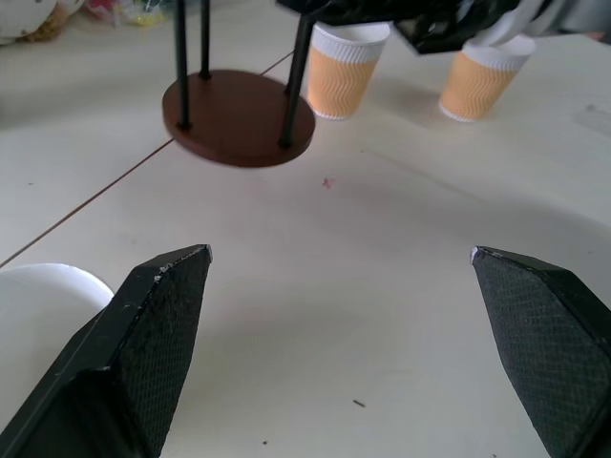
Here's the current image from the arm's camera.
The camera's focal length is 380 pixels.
**What's the front-to-back distance from point (605, 324) to point (508, 322), relative to the camera? Answer in a sentence.**
Depth difference is 2.2 centimeters.

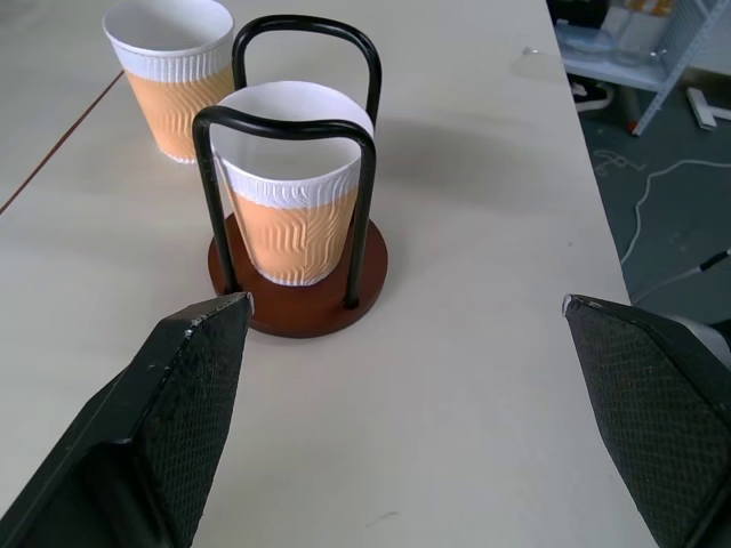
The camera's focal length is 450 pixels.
**What's the front-to-back distance from point (314, 222) to point (577, 145), relative to the camera? Answer in a sentence.**
Depth difference is 17.5 centimeters.

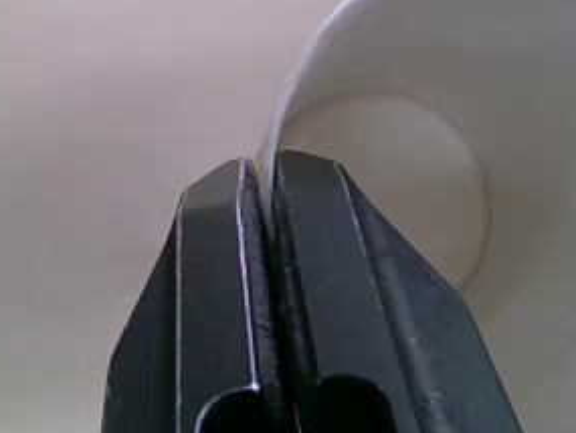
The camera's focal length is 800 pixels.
**What's the front-to-back distance from point (411, 328) to point (431, 209), relative to the camera? Answer in a sentence.**
Depth difference is 9.5 centimeters.

